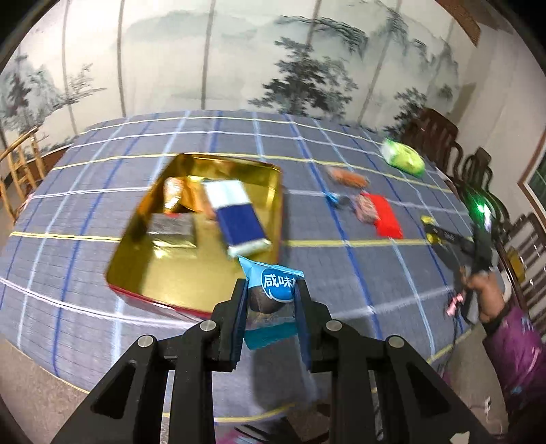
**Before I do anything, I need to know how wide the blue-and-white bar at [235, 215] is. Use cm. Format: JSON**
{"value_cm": 5}

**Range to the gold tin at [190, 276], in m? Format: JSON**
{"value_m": 0.23}

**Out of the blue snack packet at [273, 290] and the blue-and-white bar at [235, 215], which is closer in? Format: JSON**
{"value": "blue snack packet"}

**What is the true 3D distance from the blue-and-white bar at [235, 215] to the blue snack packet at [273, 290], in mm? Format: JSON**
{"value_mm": 173}

